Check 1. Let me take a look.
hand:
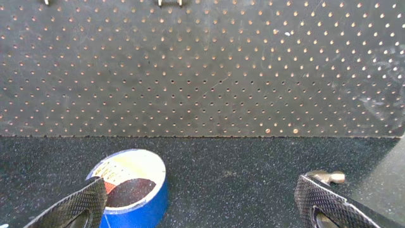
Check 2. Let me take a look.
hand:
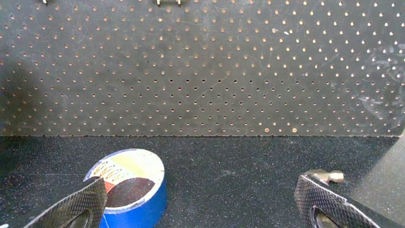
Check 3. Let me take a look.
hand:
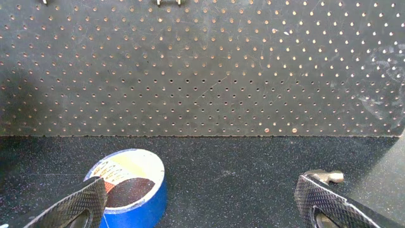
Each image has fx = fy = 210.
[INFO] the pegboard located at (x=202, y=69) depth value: 323 millimeters
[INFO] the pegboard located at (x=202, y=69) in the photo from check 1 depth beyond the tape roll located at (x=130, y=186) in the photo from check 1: 48 millimeters
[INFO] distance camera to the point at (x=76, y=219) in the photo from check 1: 75 millimeters
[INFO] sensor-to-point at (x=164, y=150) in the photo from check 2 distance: 339 millimeters
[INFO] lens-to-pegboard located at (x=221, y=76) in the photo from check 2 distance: 327 millimeters
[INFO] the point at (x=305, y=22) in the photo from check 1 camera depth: 294 millimeters
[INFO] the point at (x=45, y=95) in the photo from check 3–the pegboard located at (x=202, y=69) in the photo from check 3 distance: 261 millimeters
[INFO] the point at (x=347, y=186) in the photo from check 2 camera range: 282 millimeters
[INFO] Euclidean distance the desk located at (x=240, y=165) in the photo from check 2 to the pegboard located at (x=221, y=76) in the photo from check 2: 141 millimeters
